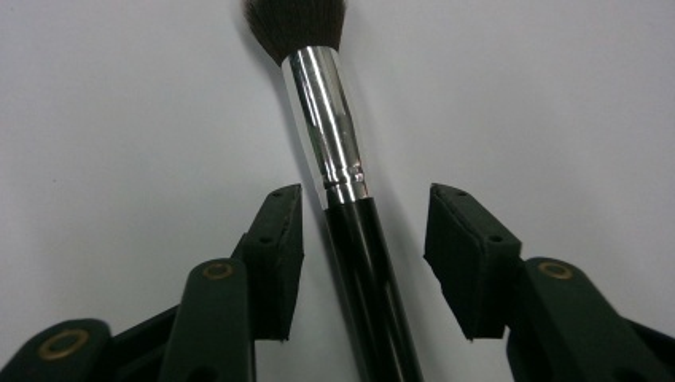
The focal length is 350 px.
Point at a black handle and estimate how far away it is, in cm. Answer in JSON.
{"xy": [382, 339], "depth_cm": 8.6}
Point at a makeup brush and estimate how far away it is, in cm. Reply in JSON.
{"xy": [296, 26], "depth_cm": 9.5}
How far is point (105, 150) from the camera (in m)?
0.112
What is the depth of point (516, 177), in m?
0.134
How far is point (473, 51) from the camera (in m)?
0.142
